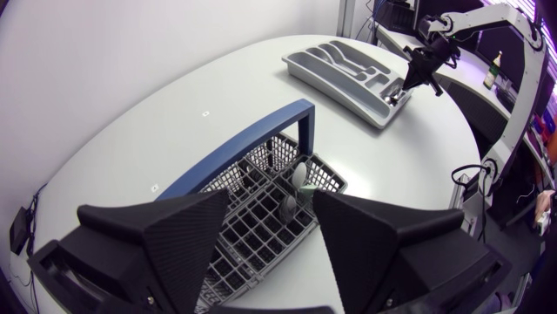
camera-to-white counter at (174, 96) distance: 57.1 cm
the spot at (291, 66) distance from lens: 56.0 cm
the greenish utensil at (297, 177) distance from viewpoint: 21.8 cm
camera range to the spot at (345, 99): 45.4 cm
